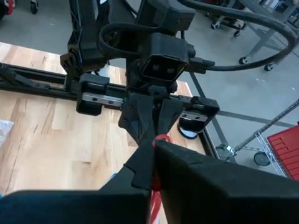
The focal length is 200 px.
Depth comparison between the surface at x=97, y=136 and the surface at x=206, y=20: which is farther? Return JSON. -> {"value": "surface at x=206, y=20"}
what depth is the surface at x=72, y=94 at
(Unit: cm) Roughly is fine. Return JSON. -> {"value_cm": 50}
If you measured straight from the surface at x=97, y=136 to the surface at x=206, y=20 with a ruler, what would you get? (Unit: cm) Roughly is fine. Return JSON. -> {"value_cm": 447}
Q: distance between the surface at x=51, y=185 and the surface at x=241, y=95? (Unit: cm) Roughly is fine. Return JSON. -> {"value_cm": 258}
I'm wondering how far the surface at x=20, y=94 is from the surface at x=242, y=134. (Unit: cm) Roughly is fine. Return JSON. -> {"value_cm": 197}
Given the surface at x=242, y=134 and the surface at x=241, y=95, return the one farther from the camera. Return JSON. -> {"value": "surface at x=241, y=95"}
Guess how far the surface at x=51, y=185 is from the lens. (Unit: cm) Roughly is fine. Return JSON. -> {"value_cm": 36}
